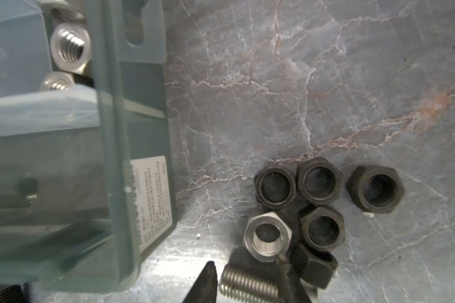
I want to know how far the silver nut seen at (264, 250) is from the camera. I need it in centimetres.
10.3
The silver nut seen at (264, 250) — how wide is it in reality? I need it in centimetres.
2.4
